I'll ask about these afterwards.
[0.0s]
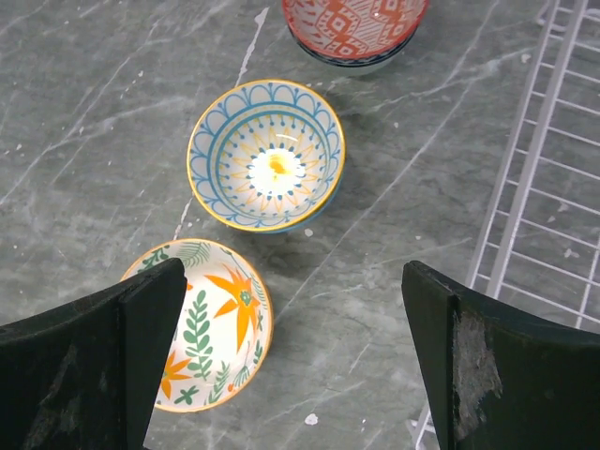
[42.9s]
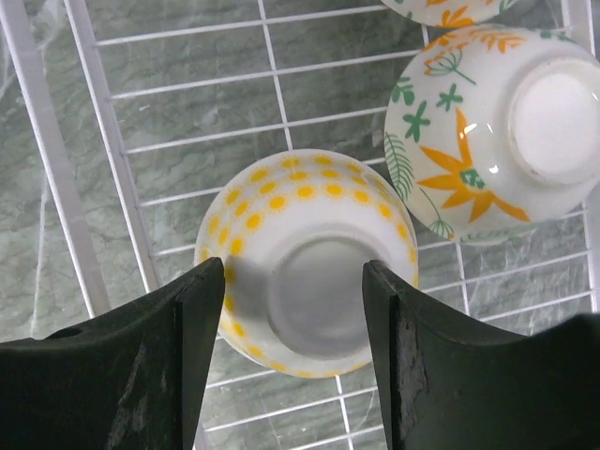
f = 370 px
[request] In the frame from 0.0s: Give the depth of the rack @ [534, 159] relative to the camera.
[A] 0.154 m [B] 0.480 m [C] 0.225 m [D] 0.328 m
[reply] D
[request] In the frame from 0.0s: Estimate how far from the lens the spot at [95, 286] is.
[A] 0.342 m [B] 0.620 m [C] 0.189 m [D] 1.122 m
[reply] A
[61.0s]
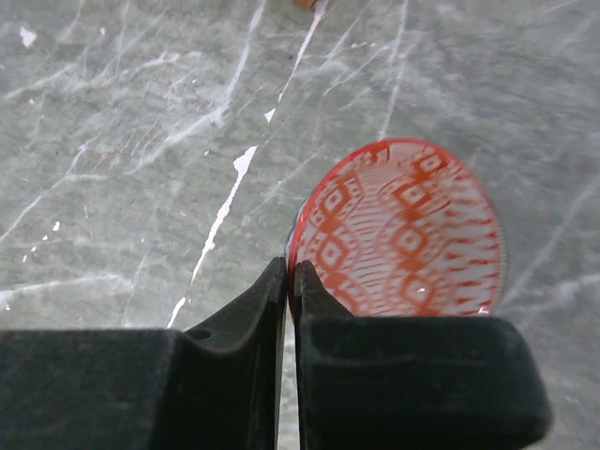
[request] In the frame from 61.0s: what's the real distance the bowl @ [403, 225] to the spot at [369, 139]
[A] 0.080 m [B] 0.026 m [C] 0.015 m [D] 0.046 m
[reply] A
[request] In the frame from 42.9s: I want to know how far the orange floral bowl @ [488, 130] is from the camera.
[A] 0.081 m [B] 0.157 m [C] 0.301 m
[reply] B
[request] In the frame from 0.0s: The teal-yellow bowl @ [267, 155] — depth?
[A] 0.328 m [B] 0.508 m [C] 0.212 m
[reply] A
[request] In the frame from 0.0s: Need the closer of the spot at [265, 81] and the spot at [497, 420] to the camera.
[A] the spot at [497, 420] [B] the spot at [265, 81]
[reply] A
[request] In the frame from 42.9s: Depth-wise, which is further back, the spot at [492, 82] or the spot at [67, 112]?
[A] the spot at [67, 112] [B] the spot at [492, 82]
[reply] A
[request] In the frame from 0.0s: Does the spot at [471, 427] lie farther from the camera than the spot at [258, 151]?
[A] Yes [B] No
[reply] B
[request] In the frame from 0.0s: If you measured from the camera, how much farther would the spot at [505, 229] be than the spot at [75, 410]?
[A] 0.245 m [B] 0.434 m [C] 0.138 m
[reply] A
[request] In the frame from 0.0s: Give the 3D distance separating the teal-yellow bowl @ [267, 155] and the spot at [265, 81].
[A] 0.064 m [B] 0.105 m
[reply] A
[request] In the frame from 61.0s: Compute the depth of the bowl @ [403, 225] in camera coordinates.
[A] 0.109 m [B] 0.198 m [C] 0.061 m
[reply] B
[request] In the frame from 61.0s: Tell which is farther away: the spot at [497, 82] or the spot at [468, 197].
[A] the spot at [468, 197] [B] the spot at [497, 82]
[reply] B
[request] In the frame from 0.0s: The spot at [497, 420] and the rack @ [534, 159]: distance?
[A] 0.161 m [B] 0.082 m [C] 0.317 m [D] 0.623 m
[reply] C
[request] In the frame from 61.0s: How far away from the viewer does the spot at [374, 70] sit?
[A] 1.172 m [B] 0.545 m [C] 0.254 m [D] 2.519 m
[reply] C
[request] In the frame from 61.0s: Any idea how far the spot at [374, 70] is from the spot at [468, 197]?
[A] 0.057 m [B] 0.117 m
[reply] B
